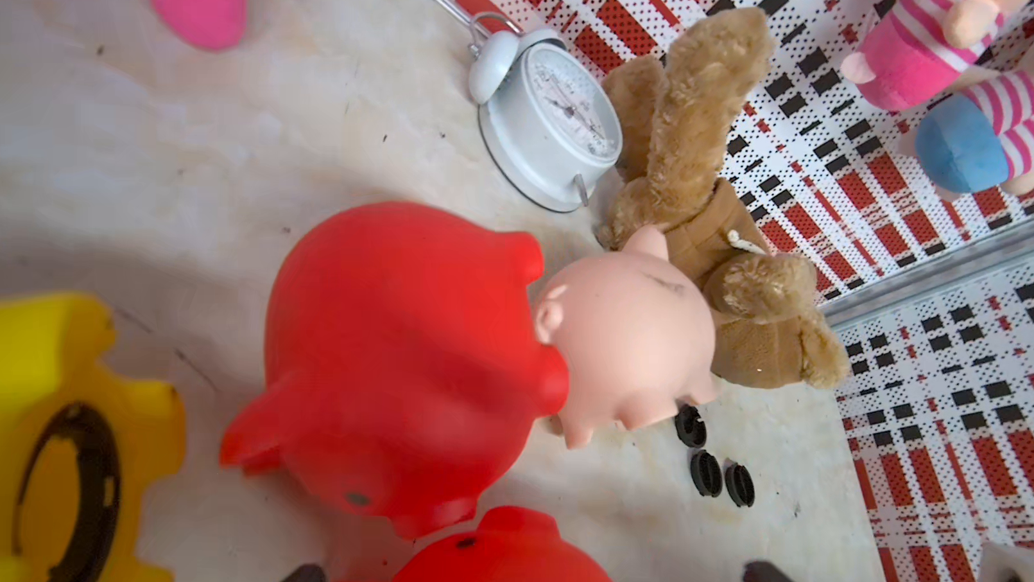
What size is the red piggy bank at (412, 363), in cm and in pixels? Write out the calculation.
True span ≈ 10.3 cm
Edge pixels: (363, 514), (460, 219)
Span in pixels = √((460 - 363)² + (514 - 219)²) = 311 px
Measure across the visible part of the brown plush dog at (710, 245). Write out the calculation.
True span ≈ 26.3 cm
Edge pixels: (667, 60), (743, 385)
Span in pixels = √((743 - 667)² + (385 - 60)²) = 334 px
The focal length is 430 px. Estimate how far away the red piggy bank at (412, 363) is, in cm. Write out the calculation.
Depth = focal length · true span / span in pixels = 430 · 10.3 / 311 = 14.2 cm
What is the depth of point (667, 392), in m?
0.228
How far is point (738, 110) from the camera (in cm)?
30.7
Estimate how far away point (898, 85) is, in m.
0.345
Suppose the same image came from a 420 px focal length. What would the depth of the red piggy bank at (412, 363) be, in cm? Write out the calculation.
Depth = focal length · true span / span in pixels = 420 · 10.3 / 311 = 13.9 cm
